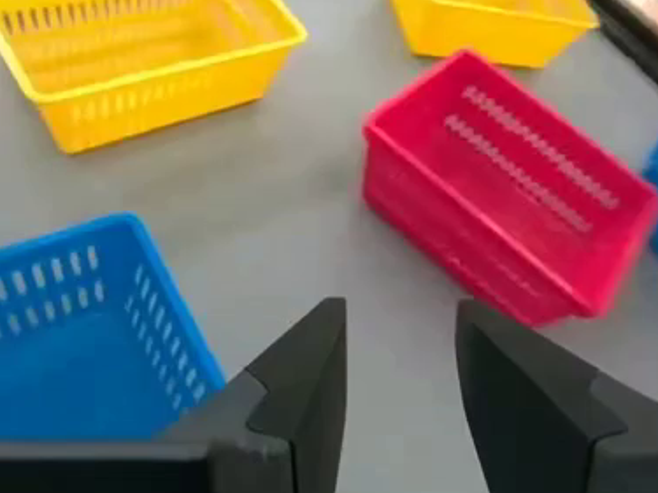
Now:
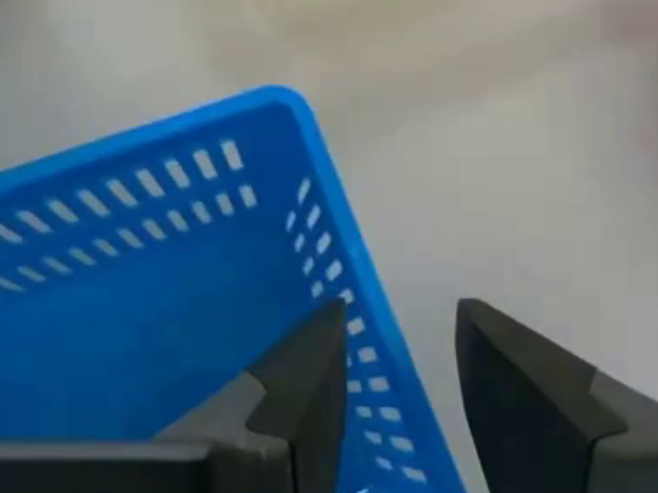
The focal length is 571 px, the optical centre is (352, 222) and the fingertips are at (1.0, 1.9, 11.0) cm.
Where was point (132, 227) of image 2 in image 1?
[16, 313]
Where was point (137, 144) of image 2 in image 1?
[23, 249]
